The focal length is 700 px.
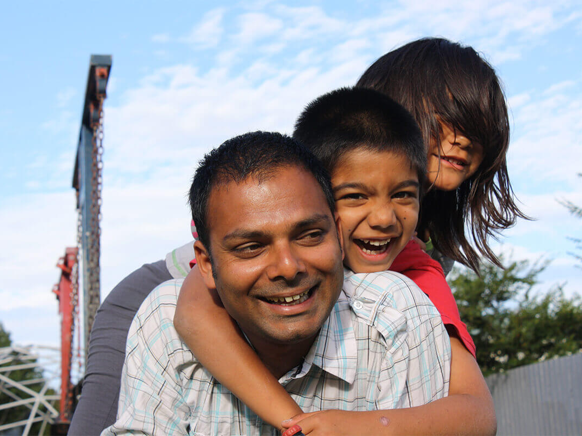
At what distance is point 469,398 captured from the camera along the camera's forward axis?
2183 millimetres

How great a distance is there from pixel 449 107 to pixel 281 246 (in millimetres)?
1581

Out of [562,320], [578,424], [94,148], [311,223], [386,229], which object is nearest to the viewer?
[311,223]

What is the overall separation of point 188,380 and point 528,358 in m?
12.0

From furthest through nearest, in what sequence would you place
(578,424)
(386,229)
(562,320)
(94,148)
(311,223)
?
(562,320) → (578,424) → (94,148) → (386,229) → (311,223)

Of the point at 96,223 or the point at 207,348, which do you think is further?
the point at 96,223

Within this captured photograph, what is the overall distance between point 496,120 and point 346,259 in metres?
1.19

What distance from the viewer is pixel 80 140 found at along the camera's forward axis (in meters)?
8.84

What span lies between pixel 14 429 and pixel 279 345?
27280 millimetres

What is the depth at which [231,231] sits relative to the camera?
2.09 metres

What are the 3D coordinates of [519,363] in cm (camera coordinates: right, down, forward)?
(427, 273, 1311)

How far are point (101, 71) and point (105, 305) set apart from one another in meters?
4.41

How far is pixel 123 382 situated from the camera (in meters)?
2.36

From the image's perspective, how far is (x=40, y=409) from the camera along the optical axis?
26429mm

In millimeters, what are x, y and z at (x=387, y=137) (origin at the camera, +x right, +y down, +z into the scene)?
(373, -313, 2707)

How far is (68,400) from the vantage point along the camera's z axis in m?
10.2

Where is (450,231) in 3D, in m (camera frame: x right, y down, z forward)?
(0.81, 0.07, 3.55)

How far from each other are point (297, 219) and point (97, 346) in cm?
155

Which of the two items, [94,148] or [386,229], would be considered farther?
[94,148]

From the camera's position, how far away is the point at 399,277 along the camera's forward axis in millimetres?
2412

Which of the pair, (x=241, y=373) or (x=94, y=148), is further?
(x=94, y=148)

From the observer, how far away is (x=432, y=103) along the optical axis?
3.30 meters

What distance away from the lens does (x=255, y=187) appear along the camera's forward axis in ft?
6.83
